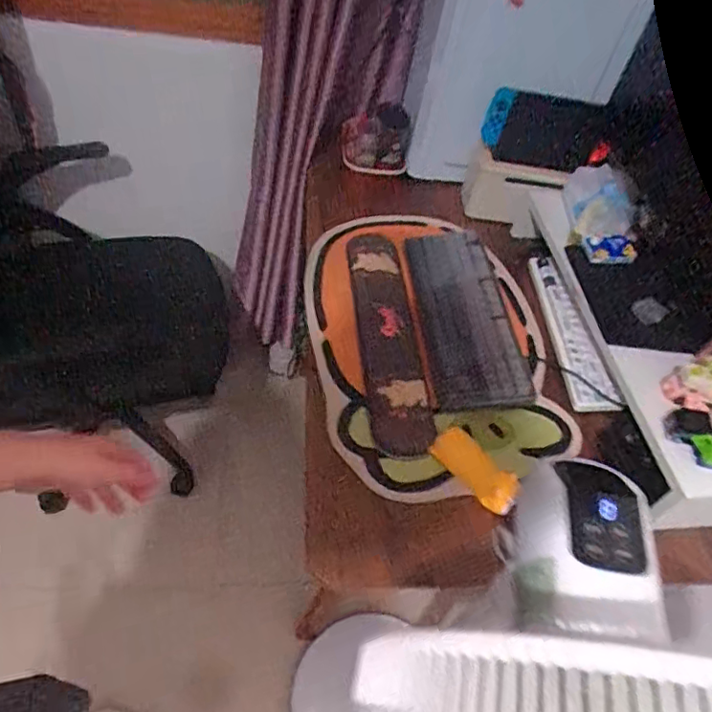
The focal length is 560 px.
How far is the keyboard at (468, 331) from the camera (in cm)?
88.0
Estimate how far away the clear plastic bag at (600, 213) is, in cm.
92.2
